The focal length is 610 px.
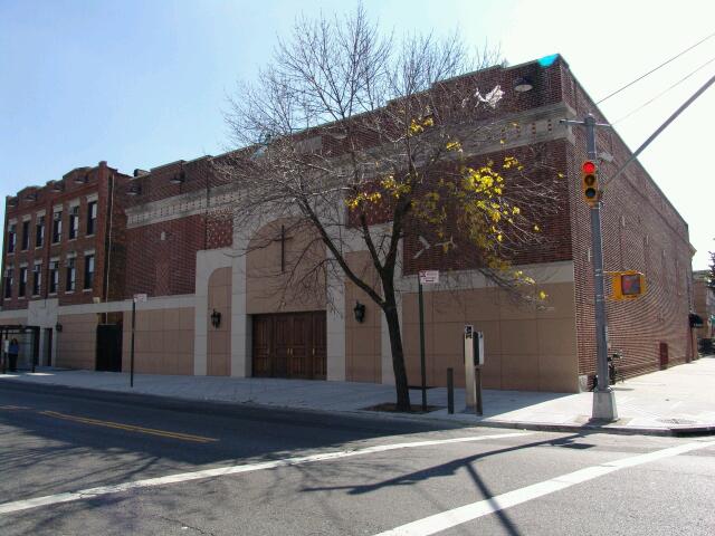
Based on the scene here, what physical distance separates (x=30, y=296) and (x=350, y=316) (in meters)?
25.5

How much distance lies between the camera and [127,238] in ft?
102

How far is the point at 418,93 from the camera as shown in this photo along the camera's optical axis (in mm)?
15047

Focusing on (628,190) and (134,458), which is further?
(628,190)

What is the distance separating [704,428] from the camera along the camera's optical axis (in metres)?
10.9

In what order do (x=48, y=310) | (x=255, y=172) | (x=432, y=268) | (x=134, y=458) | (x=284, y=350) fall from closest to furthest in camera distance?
1. (x=134, y=458)
2. (x=255, y=172)
3. (x=432, y=268)
4. (x=284, y=350)
5. (x=48, y=310)

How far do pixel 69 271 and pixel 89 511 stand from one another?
32070 mm

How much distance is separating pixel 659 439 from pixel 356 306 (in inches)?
470

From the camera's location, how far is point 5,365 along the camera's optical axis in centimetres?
2998

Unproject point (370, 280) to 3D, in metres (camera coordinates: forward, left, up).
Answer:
(20.91, -0.44, -0.44)

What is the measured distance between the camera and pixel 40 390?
20938 millimetres

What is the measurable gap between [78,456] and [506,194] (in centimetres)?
1215

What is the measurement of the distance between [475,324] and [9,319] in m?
33.1

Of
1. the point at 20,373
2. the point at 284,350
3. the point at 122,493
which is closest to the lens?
the point at 122,493

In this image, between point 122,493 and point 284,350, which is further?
point 284,350

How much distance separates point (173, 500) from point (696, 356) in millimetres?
40139

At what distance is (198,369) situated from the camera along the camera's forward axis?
86.3 feet

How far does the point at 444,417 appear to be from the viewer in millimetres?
13133

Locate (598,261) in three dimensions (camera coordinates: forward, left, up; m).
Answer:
(12.64, -5.00, 0.13)

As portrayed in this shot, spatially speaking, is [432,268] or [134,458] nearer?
[134,458]

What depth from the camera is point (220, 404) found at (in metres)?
16.5

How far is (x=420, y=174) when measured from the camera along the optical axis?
14.1 metres

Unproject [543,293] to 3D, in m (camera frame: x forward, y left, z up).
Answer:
(15.52, -4.74, -0.64)
